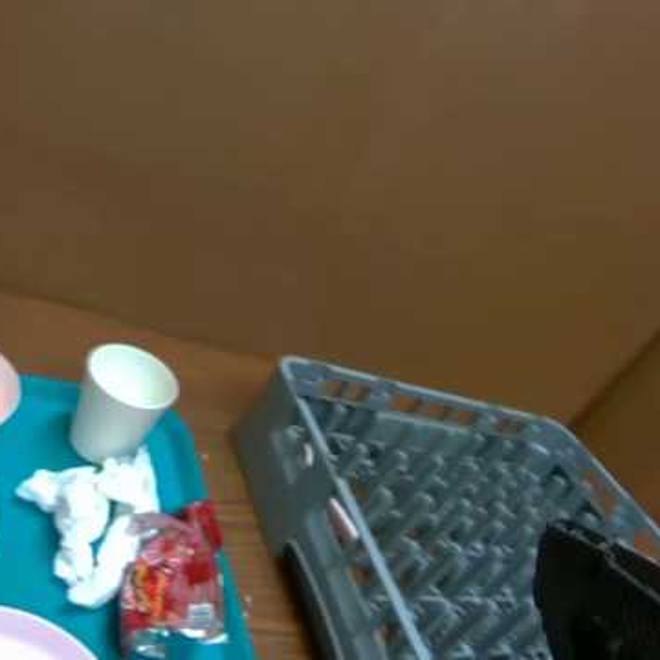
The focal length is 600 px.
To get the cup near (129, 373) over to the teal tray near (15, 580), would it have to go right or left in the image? Left.
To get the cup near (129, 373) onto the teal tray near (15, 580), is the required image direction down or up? Down.
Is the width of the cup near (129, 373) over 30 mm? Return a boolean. True
